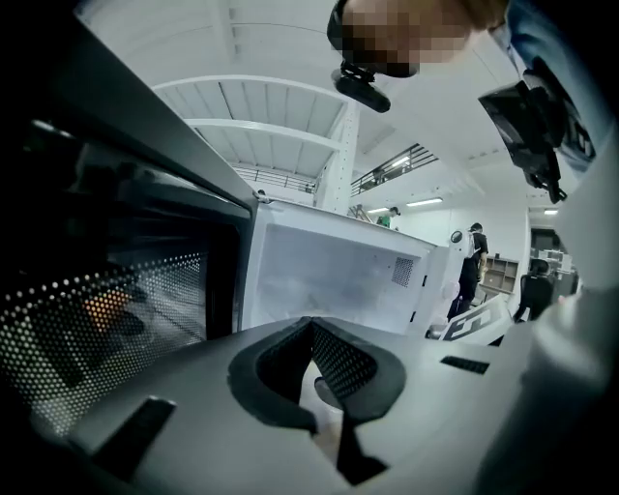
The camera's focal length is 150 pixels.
What's the depth to the spot at pixel (324, 227)?
A) 7.4 inches
B) 4.4 inches
A

What's the depth to the spot at pixel (246, 212)?
A) 10.2 inches
B) 4.8 inches
B

What's the depth to the spot at pixel (279, 254)?
A) 33.5 inches
B) 17.2 inches
C) 4.6 inches
D) 8.9 inches
B

What's the depth to the spot at pixel (383, 322)?
A) 11.5 inches
B) 8.1 inches
A

What's the depth to the spot at pixel (353, 263)?
A) 18.5 inches
B) 9.2 inches
A

What's the depth to the spot at pixel (289, 333)?
A) 1.7 inches
B) 3.1 inches
C) 5.7 inches
D) 1.0 inches
B

In three-dimensional space, how far apart are the spot at pixel (353, 263) and the spot at pixel (246, 212)?
A) 34.5 inches
B) 16.1 inches
C) 74.0 inches
B

